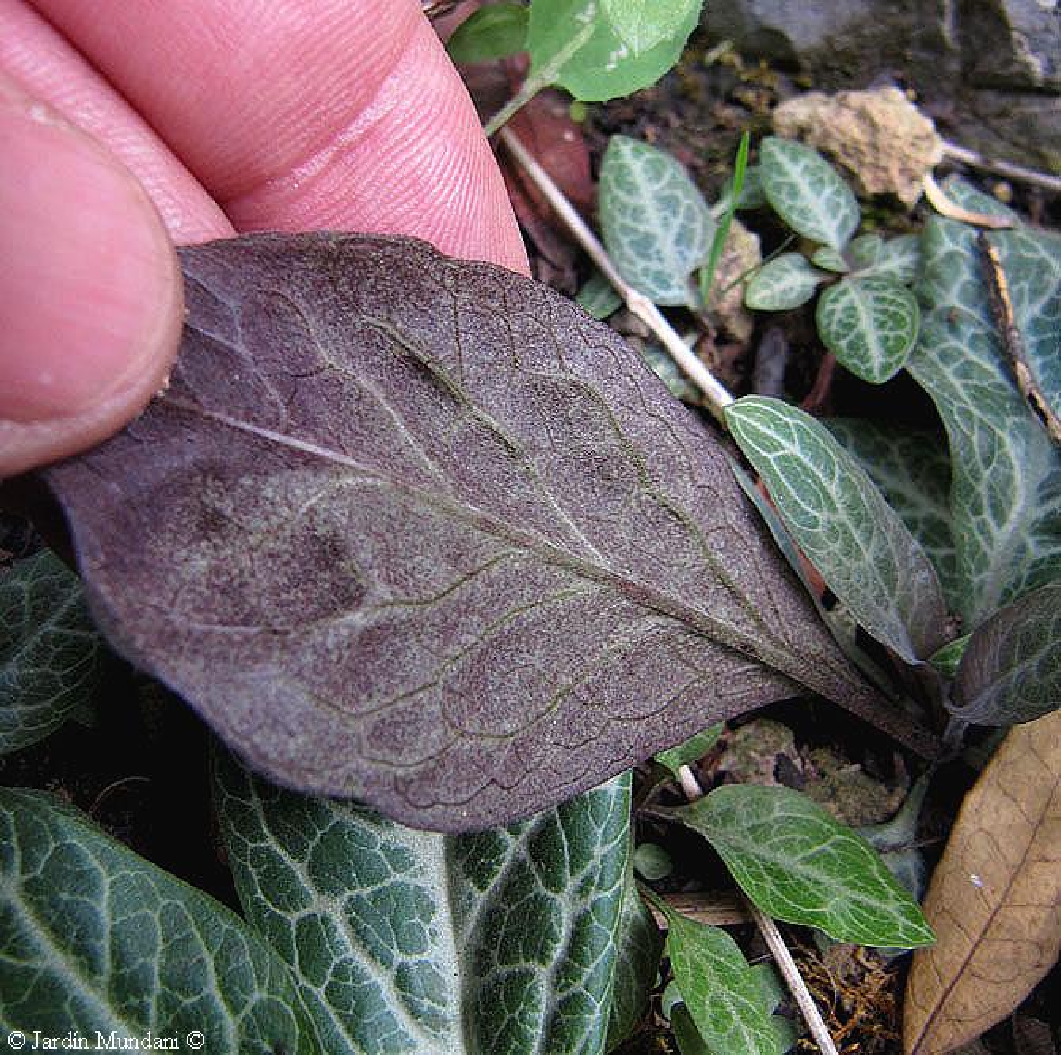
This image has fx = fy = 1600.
> Measure the straight-line distance from the green leaf with white veins @ column 434, row 919 to the small stone @ column 867, row 137.
roughly 8.0 centimeters
> Please report the distance between the lens and the spot at pixel column 178, row 407.
roughly 9.3 centimeters
> Let me check the distance from the rosette of leaves @ column 836, row 263 to the spot at pixel column 29, row 452.
roughly 7.5 centimeters
> How far does the small stone @ column 867, row 137 lie from the point of view of this shot?
roughly 14.3 centimeters
> For this image, is the rosette of leaves @ column 836, row 263 less than 30 centimeters away from the camera? Reply YES or NO.
YES
> Estimate the camera's range to the green leaf with white veins @ column 434, row 919.
roughly 10.5 centimeters
